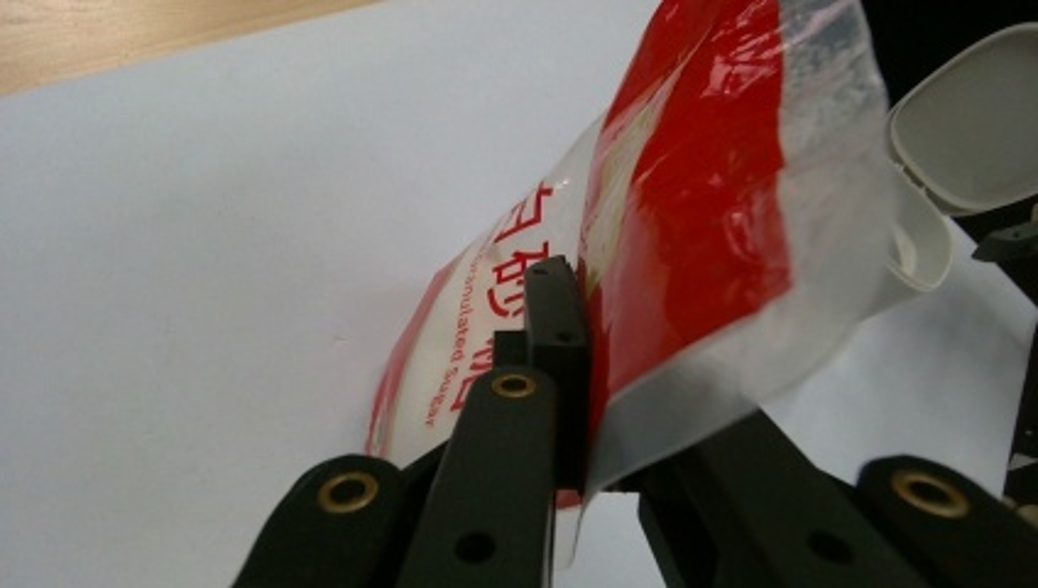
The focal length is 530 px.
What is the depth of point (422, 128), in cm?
29.4
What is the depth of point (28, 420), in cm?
17.5
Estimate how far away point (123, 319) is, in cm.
19.8
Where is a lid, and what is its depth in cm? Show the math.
Pixel: (963, 118)
Edge pixels: (963, 52), (963, 214)
Apparent span = 214 - 52 = 162 px
Real span ≈ 7.9 cm
Depth = focal length * real span / apparent span = 530 * 7.9 / 162 = 25.8 cm
